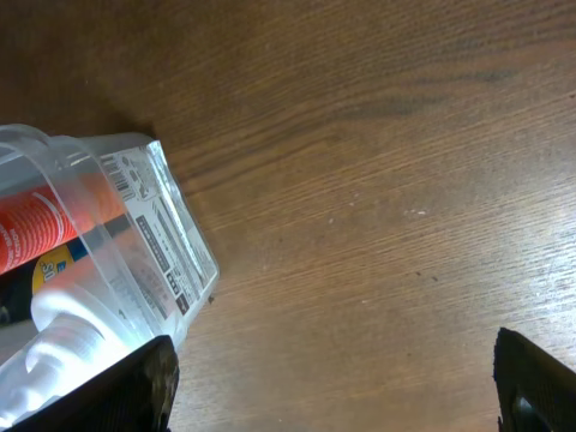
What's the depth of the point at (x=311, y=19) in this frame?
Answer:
21.3 centimetres
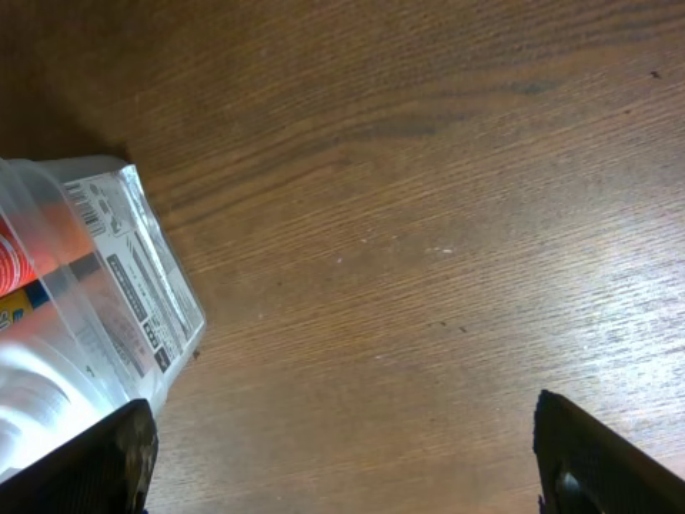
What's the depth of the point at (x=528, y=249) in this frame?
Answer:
23.8 centimetres
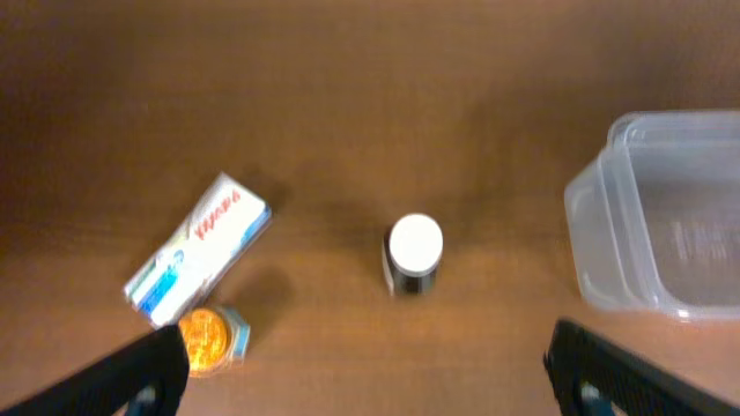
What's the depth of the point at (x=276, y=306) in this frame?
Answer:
31.3 centimetres
